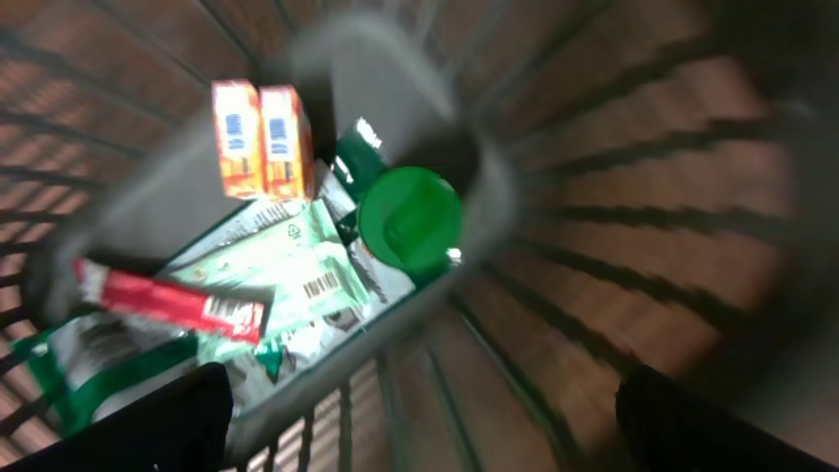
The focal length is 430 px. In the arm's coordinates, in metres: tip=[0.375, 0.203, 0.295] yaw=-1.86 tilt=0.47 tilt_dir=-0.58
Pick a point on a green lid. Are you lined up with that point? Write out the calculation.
Green lid: at (409, 214)
Spot straight below the gripper: (376, 273)
Gap right in the image ≈ 0.020 m
Gap up in the image ≈ 0.047 m
Image right, in the arm's axes = (cos(yaw), sin(yaw)) = (cos(-1.86), sin(-1.86)) = (-0.285, -0.958)
Image up, in the arm's axes = (-sin(yaw), cos(yaw)) = (0.958, -0.285)
Move = gap right * image right + gap up * image up = 0.020 * (-0.285, -0.958) + 0.047 * (0.958, -0.285) = (0.039, -0.033) m
New position = tip + move = (0.375, 0.203) + (0.039, -0.033) = (0.414, 0.170) m
Length of the move = sqrt(0.039^2 + (-0.033)^2) = 0.051 m
Lined up (within 0.02 m)? 0.051 >= 0.02, so no
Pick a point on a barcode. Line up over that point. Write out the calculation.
Barcode: at (321, 286)
Spot straight below the gripper: (376, 273)
Gap right in the image ≈ -0.043 m
Gap up in the image ≈ -0.009 m
Image right, in the arm's axes = (cos(yaw), sin(yaw)) = (cos(-1.86), sin(-1.86)) = (-0.285, -0.958)
Image up, in the arm's axes = (-sin(yaw), cos(yaw)) = (0.958, -0.285)
Move = gap right * image right + gap up * image up = -0.043 * (-0.285, -0.958) + (-0.009) * (0.958, -0.285) = (0.004, 0.044) m
New position = tip + move = (0.375, 0.203) + (0.004, 0.044) = (0.379, 0.247) m
Length of the move = sqrt(0.004^2 + 0.044^2) = 0.044 m
Already lined up (within 0.02 m)? 0.044 >= 0.02, so no
